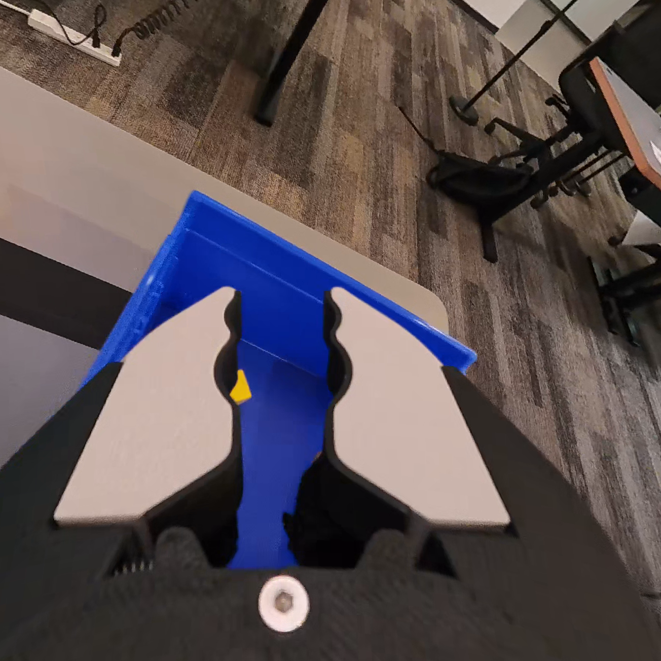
Question: Give me the range from the camera to the point at (156, 260).
Answer: 0.6 ft

Question: How far away from the viewer does the point at (311, 274) sit?
Answer: 0.8 ft

Question: depth of the point at (542, 76)
Answer: 13.9 ft

Question: distance camera the point at (381, 37)
Answer: 8.3 ft

Question: Pick the nearer of the point at (85, 115) and the point at (172, 17).
Answer: The point at (85, 115)

Question: How far into the scene is the point at (552, 257), counting from the camera?
Answer: 8.5 ft

